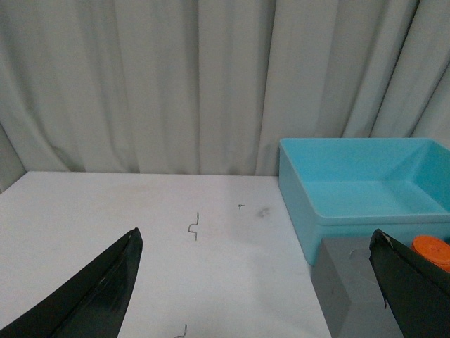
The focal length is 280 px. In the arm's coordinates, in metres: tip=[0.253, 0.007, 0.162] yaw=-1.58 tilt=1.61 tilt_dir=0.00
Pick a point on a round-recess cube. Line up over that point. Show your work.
Round-recess cube: at (348, 282)
Where the gripper would land: below the image
Error right in the image ≈ 0.126 m
Error up in the image ≈ 0.125 m
Image right, in the arm's axes = (cos(yaw), sin(yaw)) = (cos(-1.58), sin(-1.58)) = (-0.009, -1.000)
Image up, in the arm's axes = (-sin(yaw), cos(yaw)) = (1.000, -0.009)
Move = error right * image right + error up * image up = 0.126 * (-0.009, -1.000) + 0.125 * (1.000, -0.009) = (0.124, -0.127) m
Target = tip + move = (0.253, 0.007) + (0.124, -0.127) = (0.377, -0.120) m
Length of the move = sqrt(0.124^2 + (-0.127)^2) = 0.177 m
Lined up before the move (within 0.02 m)? 0.177 >= 0.02, so no
